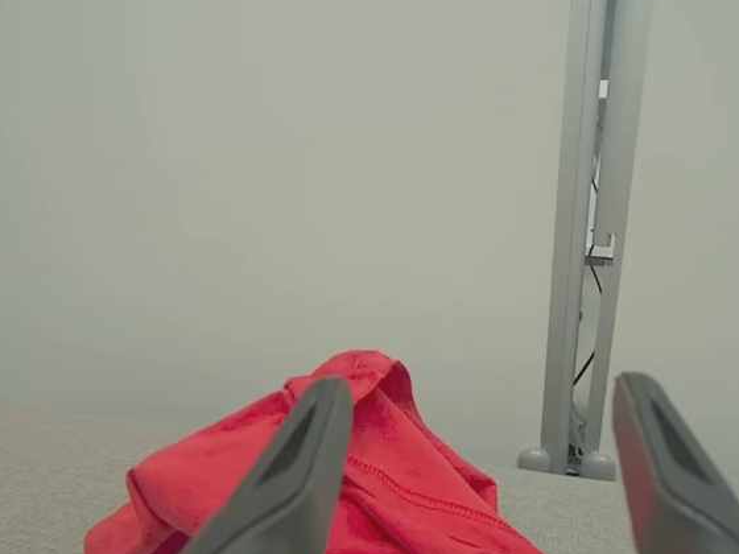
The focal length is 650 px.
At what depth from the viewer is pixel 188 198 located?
80.7cm

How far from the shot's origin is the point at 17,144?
2.826 ft

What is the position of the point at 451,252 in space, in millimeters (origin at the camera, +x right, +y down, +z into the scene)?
(91, -27, 722)

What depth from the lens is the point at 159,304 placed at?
852 millimetres

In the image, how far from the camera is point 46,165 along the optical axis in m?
0.856

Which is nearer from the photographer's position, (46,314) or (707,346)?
(707,346)

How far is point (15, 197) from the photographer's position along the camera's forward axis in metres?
0.879

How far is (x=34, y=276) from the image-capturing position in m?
0.899

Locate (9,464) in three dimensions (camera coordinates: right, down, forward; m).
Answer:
(-0.250, 0.133, 0.485)

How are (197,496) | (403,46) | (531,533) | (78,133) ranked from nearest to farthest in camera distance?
(197,496)
(531,533)
(403,46)
(78,133)

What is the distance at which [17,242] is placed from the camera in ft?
2.936

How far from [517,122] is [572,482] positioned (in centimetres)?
38.1

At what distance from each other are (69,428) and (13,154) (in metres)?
0.445

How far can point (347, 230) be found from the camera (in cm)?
75.5

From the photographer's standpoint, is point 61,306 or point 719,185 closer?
point 719,185

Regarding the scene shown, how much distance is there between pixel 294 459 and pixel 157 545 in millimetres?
200

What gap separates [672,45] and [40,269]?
2.584ft

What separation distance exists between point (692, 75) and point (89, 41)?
2.134 ft

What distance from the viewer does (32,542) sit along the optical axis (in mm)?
380

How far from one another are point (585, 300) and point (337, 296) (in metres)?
0.285

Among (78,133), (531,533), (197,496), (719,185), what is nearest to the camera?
(197,496)

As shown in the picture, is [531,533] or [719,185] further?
[719,185]

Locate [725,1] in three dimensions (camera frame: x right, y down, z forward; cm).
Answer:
(33.1, -26.0, 58.7)
